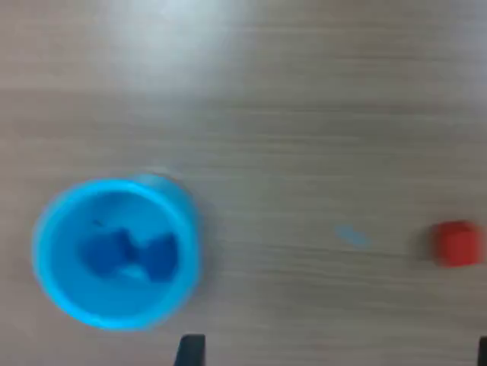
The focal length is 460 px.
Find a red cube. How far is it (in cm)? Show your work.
Pixel: (457, 238)
Opposite edges: (457, 221), (459, 266)
Size in pixels = √((459 - 457)² + (266 - 221)²) = 45 px
True size ≈ 3.4 cm
Depth = focal length × true size / size in pixels = 460 × 3.4 / 45 = 34.8 cm
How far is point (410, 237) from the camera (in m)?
0.356
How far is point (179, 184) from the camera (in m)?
0.353
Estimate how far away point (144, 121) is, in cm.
34.4
